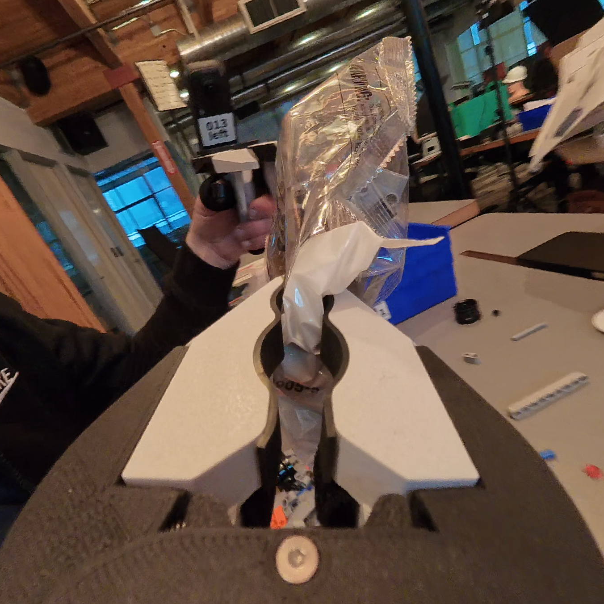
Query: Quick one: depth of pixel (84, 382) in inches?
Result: 16.7
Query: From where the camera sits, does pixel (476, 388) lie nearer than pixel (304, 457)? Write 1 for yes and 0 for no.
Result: 0
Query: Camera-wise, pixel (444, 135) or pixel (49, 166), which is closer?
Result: pixel (444, 135)
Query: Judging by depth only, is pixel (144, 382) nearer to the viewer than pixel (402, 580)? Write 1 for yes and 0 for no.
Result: 0
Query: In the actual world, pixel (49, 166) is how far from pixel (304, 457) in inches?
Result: 227.2
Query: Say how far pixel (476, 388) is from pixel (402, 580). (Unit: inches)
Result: 13.3
